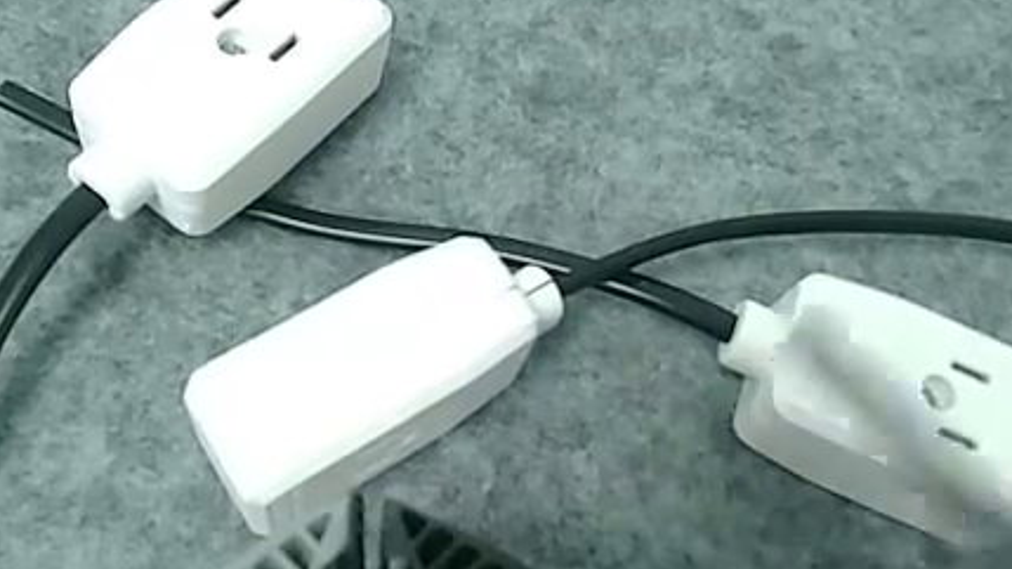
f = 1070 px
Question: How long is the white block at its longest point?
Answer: 4.2 cm

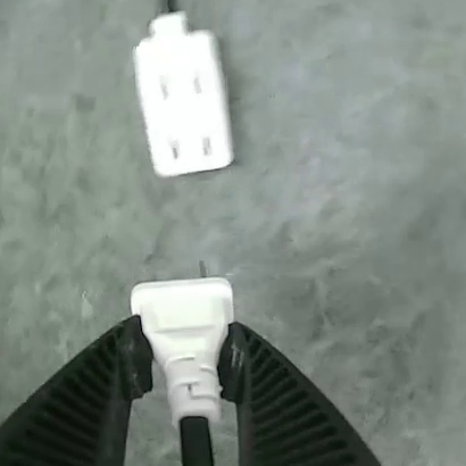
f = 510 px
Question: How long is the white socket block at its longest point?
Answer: 6.1 cm

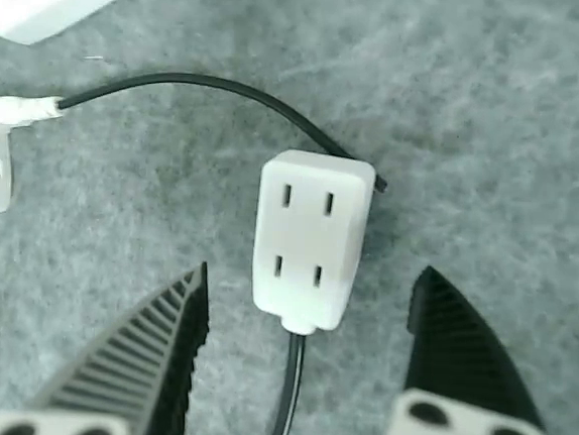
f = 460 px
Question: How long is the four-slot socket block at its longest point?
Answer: 5.4 cm

